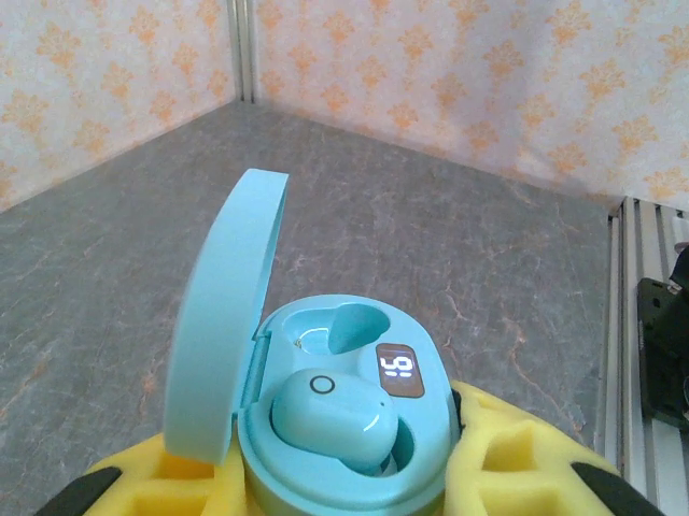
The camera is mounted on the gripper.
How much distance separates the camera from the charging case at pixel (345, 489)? From where the picture was taken, the charging case at pixel (345, 489) is about 6.1 cm away.
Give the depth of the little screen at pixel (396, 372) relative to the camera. The range from the camera to the little screen at pixel (396, 372) is 8.2 cm.
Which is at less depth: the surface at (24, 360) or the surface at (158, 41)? Comparing the surface at (24, 360) and the surface at (158, 41), the smaller distance from the camera belongs to the surface at (24, 360).
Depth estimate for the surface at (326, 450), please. The surface at (326, 450) appears at a camera distance of 6.4 cm.
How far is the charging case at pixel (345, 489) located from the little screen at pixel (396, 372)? A string stretched from the charging case at pixel (345, 489) to the little screen at pixel (396, 372) would measure 2.7 cm.
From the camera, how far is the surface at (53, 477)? The depth of the surface at (53, 477) is 30.5 cm.
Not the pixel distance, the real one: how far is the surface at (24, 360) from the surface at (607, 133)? The straight-line distance between the surface at (24, 360) and the surface at (607, 133) is 78.7 cm.
